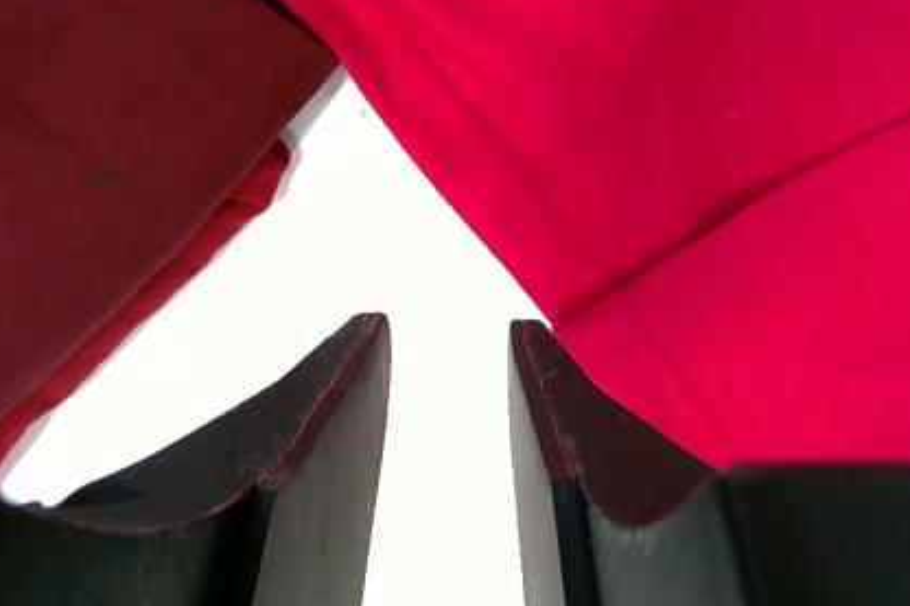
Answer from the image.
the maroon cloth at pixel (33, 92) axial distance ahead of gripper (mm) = 80
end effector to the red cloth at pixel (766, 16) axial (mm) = 102
